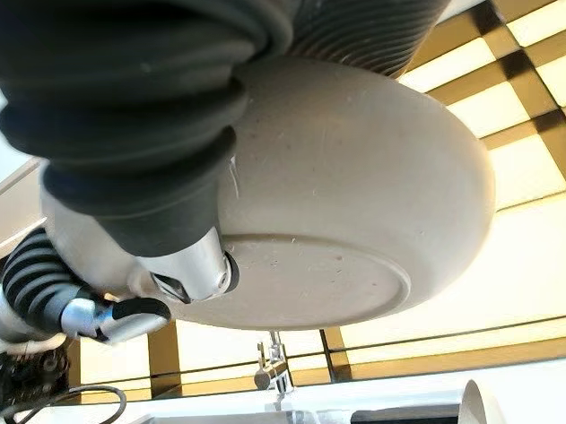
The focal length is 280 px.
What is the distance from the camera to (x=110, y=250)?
0.136m

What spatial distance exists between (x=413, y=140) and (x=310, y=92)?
0.038 m

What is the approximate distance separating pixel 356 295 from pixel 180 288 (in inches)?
3.67

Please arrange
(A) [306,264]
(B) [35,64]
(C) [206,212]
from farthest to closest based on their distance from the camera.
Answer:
(A) [306,264] > (C) [206,212] > (B) [35,64]

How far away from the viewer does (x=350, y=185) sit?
0.327 feet

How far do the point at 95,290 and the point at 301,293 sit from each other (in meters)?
0.115

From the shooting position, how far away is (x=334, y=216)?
4.01 inches

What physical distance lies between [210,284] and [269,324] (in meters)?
0.115

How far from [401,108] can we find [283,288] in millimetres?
100

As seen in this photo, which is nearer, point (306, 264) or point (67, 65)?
point (67, 65)

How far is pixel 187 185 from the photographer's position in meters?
0.065

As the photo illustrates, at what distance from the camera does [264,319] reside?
0.657 feet

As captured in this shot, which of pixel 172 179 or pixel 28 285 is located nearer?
pixel 172 179

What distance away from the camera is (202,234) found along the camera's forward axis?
0.293 ft

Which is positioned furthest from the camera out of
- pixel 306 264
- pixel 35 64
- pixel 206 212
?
pixel 306 264

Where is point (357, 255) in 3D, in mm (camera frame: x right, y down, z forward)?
(29, 18, 113)

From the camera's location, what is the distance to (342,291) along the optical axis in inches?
5.86

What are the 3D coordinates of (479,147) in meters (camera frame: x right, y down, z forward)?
(0.078, -0.025, 0.118)

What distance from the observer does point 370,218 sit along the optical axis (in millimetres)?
103

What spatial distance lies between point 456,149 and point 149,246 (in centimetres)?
11.1

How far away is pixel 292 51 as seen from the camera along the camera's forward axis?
0.285ft

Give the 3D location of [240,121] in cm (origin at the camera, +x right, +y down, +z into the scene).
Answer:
(-1.4, -2.9, 9.3)
